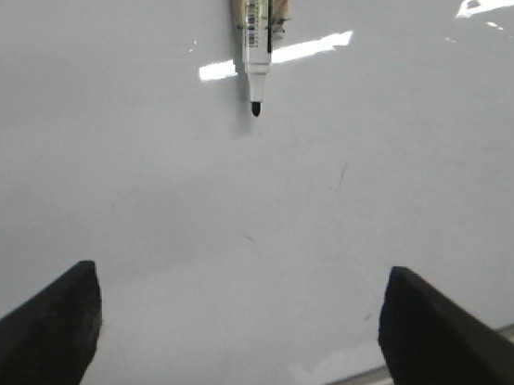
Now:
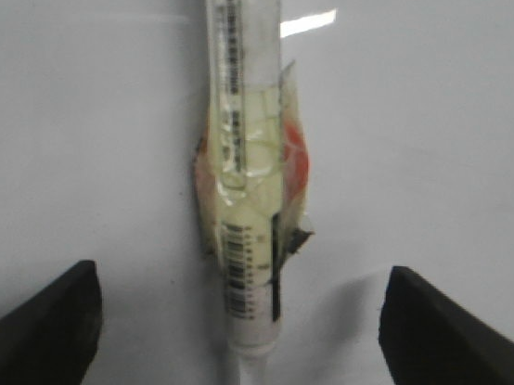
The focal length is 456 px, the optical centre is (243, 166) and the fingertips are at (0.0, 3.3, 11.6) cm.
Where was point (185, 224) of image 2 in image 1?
[224, 21]
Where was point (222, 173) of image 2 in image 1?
out of view
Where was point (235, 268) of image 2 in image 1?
[250, 19]
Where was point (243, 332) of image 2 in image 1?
[252, 55]
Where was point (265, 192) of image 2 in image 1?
out of view
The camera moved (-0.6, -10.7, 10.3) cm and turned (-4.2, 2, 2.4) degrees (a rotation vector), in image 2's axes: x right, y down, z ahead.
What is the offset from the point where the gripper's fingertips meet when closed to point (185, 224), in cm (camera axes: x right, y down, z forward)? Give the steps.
Same point in image 1: (224, 21)
Lens distortion: small
With the camera's turn undone = (224, 21) rotated by (4.2, -2, -2.4) degrees = (200, -16)
Disparity in y = -16 - 224 = -240 px
Pixels from centre = -16 - 166 = -182 px
Depth = (focal length * move down - pixels from centre * move ahead) / disparity = (456 * (-10.7) - (-182) * 10.3) / (-240) = (-4879.2 - (-1874.6)) / (-240) = -3004.6 / (-240) = 12.5 cm
Right of the camera = (x - centre x) * depth / focal length = (185 - 243) * 12.5 / 456 = -1.6 cm
Down from the camera = (y - centre y) * depth / focal length = (224 - 166) * 12.5 / 456 = 1.6 cm
From the fingertips = (right, down, depth) - fingertips = (-1.6, 1.6, 12.5) - (0.0, 3.3, 11.6) = (-1.6, -1.7, 0.9) cm
Between the fingers? maybe
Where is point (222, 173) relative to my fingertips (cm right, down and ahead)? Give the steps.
Same point in image 1: out of view, so can't triangulate
Depth ≈ 9.9 cm
Right of the camera = (x - centre x) * depth / focal length = (222 - 243) * 9.9 / 456 = -0.5 cm
Down from the camera = (y - centre y) * depth / focal length = (173 - 166) * 9.9 / 456 = 0.2 cm
From the fingertips = (right, down, depth) - fingertips = (-0.5, 0.2, 9.9) - (0.0, 3.3, 11.6) = (-0.5, -3.1, -1.7) cm
Between the fingers? no
